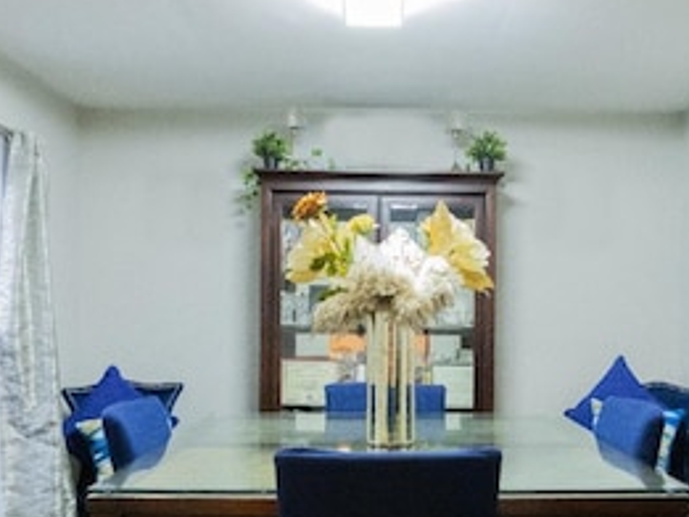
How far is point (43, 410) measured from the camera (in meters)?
3.38

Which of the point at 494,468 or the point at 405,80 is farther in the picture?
the point at 405,80

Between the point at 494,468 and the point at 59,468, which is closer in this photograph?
the point at 494,468

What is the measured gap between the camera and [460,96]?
3.97 meters

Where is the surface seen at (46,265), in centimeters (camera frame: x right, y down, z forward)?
(-131, 5, 351)

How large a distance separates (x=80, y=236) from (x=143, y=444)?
90.1 inches

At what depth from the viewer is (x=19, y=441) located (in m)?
3.26

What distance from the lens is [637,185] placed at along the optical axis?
425 centimetres

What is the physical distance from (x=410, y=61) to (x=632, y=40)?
927 mm

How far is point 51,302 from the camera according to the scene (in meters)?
3.55

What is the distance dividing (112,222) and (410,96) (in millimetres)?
1758

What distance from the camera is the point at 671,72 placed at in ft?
11.6

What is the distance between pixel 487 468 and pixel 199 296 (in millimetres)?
3053

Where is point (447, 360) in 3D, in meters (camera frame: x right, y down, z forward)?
(0.55, 0.55, 4.01)

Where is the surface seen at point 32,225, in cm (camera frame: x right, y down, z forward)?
(-135, -13, 349)

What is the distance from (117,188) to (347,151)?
1274 mm

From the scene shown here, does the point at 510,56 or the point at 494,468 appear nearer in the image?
the point at 494,468

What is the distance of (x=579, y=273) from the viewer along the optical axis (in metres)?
4.23

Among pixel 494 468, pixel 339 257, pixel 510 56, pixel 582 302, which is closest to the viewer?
pixel 494 468

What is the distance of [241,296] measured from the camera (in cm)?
429

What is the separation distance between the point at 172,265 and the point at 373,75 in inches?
60.3

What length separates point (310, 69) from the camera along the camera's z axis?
3597mm

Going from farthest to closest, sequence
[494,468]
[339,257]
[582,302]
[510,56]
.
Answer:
1. [582,302]
2. [510,56]
3. [339,257]
4. [494,468]
